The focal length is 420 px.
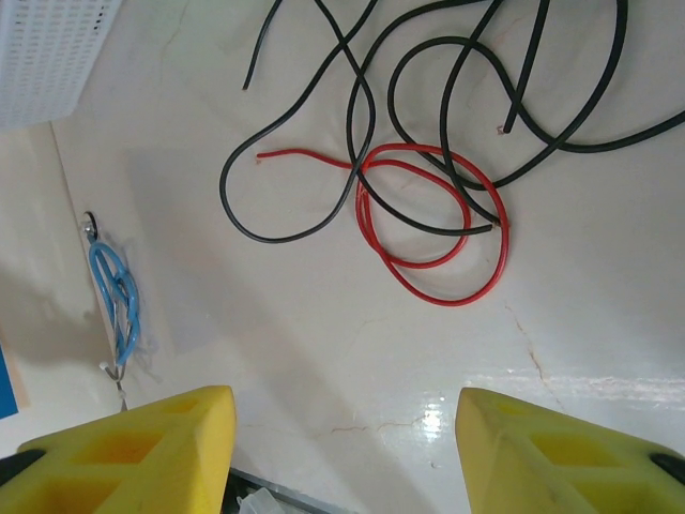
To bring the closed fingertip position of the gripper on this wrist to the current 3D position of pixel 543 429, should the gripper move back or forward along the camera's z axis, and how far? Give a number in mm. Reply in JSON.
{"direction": "back", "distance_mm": 23}

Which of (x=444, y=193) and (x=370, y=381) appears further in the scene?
(x=370, y=381)

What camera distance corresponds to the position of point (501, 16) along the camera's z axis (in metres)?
0.18

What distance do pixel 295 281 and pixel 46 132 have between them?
67.7 cm

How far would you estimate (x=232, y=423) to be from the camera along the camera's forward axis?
0.306ft

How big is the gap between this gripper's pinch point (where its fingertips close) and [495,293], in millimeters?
133

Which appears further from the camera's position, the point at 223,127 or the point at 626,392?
the point at 223,127

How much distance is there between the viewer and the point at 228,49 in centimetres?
31.2

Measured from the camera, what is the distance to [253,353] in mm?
370

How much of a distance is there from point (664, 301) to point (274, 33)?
261 millimetres

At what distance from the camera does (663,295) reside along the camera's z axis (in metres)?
0.16

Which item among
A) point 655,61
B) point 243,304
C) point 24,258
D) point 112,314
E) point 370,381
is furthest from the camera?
point 24,258

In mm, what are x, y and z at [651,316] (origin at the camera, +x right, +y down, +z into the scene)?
(120, 23, 160)

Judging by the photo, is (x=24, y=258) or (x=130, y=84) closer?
(x=130, y=84)

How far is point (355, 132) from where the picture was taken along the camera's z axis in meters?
0.24

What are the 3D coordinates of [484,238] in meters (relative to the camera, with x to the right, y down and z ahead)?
(0.069, -0.009, 0.201)

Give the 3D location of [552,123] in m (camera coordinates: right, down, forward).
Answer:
(0.087, -0.055, 0.171)

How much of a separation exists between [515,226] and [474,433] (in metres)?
0.13

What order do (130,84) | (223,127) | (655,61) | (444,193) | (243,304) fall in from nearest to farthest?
(655,61) < (444,193) < (223,127) < (243,304) < (130,84)

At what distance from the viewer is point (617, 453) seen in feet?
0.21

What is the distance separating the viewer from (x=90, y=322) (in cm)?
72.3

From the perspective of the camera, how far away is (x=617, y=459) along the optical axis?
6.3 cm

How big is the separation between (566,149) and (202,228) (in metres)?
0.31

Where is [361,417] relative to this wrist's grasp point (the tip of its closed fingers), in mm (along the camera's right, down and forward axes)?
(13, 76, 194)

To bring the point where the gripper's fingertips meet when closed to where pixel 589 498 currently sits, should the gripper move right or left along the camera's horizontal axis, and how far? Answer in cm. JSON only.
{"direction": "right", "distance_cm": 3.3}

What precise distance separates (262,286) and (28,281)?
1.812 feet

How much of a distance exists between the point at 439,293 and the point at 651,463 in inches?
6.46
